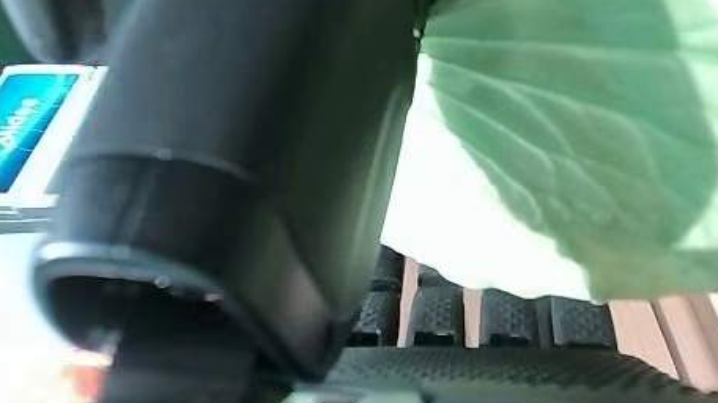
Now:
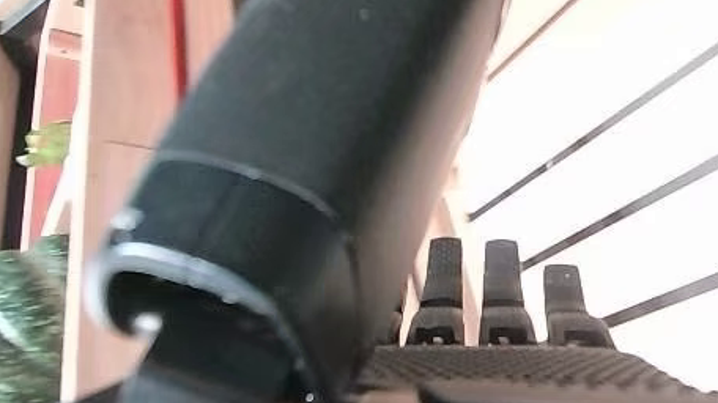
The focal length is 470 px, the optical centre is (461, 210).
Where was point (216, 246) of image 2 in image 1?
on the gripper
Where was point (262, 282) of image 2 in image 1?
on the gripper
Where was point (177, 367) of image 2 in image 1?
on the gripper
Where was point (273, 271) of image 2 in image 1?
on the gripper
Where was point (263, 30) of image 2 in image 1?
moved
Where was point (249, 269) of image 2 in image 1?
on the gripper
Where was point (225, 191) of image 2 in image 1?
on the gripper
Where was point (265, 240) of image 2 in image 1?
on the gripper
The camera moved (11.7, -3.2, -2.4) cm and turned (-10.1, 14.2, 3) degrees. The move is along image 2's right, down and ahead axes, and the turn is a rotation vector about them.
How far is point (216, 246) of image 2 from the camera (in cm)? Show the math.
Same point in image 1: it moves with the camera, so can't triangulate
Depth ≈ 5.0 cm
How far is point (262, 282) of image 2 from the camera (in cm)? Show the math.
Same point in image 1: it moves with the camera, so can't triangulate
Depth ≈ 4.9 cm
